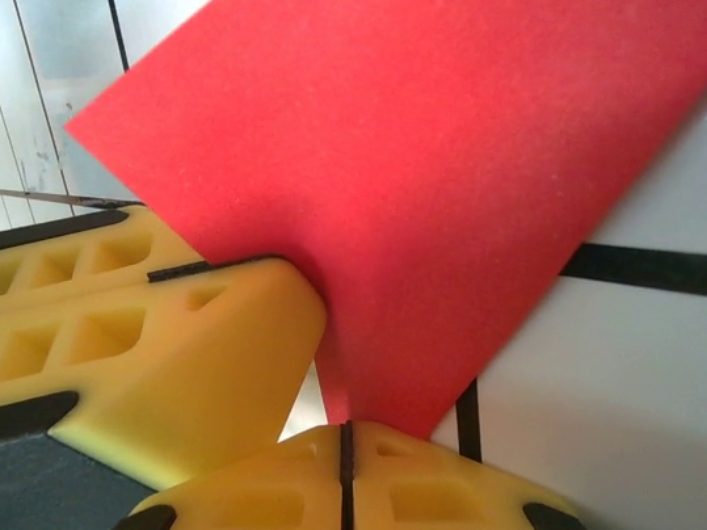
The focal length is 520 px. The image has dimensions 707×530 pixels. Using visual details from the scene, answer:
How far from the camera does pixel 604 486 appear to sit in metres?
0.061

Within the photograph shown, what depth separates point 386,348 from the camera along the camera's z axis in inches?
2.95

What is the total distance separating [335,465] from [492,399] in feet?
0.078

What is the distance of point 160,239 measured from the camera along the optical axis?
0.084 meters

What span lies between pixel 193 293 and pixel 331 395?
0.032m

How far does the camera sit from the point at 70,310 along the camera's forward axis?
0.240ft

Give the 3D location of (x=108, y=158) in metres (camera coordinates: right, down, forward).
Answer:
(-0.030, -0.013, 0.062)

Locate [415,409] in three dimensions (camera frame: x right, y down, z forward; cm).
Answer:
(0.9, 2.2, 7.9)

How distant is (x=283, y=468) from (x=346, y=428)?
0.016 meters

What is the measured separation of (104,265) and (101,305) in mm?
15

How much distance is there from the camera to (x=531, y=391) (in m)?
0.065

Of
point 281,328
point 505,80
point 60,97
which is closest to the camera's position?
point 505,80

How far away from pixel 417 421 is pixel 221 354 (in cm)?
3.3

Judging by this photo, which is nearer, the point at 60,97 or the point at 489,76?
the point at 489,76

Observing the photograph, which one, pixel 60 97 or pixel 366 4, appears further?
pixel 60 97

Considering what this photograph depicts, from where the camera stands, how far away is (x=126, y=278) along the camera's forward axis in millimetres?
78

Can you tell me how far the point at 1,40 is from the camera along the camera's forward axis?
0.226 metres

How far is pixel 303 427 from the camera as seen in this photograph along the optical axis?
109mm

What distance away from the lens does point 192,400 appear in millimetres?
64

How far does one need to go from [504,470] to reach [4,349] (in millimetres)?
71

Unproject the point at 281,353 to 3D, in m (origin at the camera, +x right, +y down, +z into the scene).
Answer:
(-0.010, 0.012, 0.072)

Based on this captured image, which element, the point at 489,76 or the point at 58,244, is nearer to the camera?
the point at 489,76

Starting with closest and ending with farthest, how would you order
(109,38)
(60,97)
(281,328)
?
(281,328)
(109,38)
(60,97)
